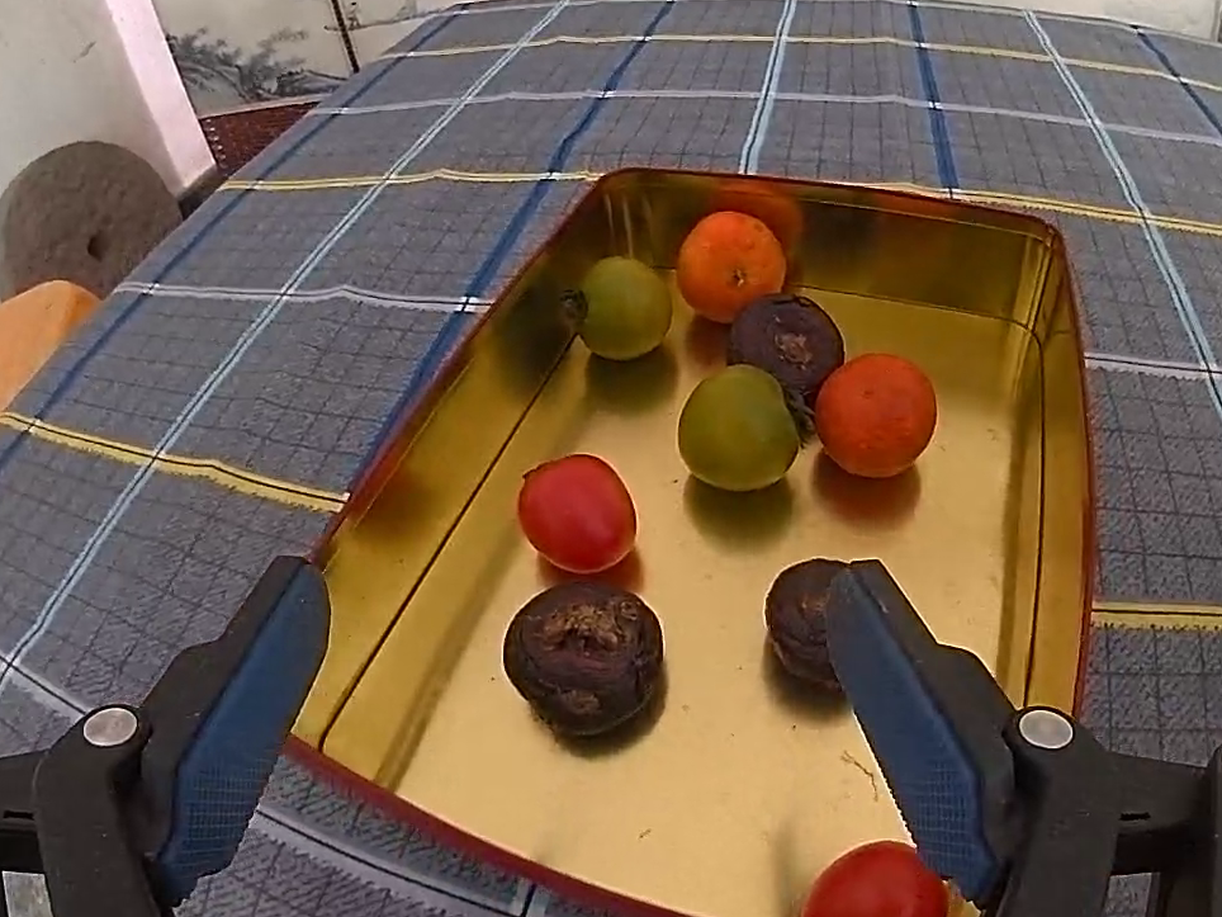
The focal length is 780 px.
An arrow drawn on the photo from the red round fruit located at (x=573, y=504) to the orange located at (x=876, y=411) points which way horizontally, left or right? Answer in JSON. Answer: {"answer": "right"}
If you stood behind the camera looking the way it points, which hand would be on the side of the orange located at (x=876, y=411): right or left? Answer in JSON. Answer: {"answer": "right"}
